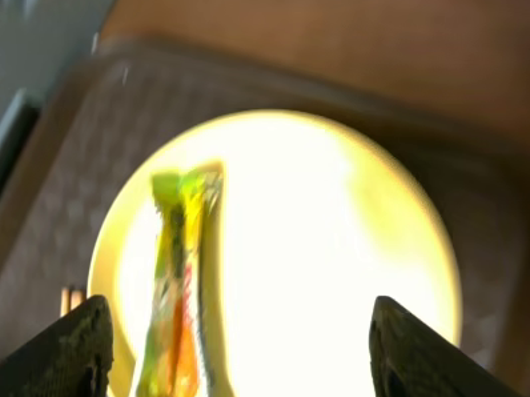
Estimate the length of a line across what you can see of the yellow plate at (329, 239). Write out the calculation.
True span: about 18.5 cm
Opposite edges: (91, 263), (454, 263)
Span in the image = 454 - 91 = 363 px
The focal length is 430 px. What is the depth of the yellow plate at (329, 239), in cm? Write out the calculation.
Depth = focal length * true span / span in the image = 430 * 18.5 / 363 = 21.9 cm
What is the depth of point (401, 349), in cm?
8.4
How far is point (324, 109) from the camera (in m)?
0.25
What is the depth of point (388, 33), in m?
0.26
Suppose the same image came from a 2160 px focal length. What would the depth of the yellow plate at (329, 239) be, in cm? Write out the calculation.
Depth = focal length * true span / span in the image = 2160 * 18.5 / 363 = 110.1 cm
